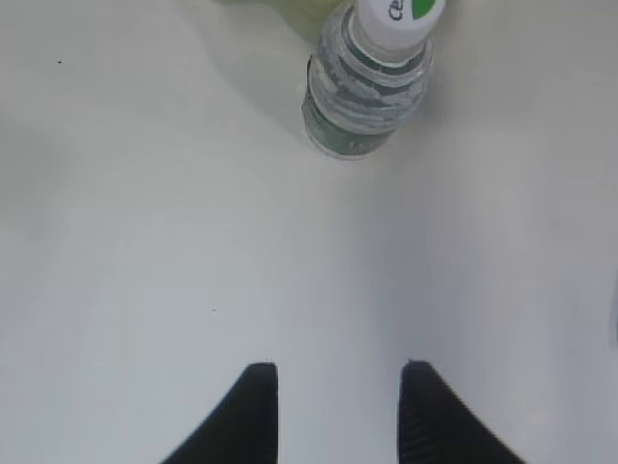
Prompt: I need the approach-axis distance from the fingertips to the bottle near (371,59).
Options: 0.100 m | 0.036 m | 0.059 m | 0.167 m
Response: 0.167 m

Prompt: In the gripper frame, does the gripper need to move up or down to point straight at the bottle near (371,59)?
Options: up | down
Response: up

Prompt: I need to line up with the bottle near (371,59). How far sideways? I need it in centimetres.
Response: 1.5 cm to the right.

